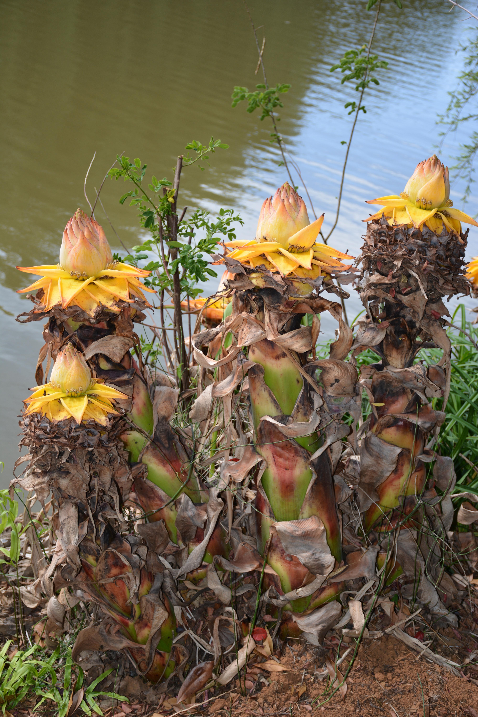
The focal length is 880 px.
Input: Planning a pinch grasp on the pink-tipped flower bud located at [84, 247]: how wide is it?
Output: roughly 0.08 metres
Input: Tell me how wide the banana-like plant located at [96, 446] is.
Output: It's about 0.22 metres across.
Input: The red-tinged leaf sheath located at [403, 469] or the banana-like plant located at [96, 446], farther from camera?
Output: The red-tinged leaf sheath, I'd say.
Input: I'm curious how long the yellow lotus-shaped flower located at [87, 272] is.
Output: around 0.22 metres
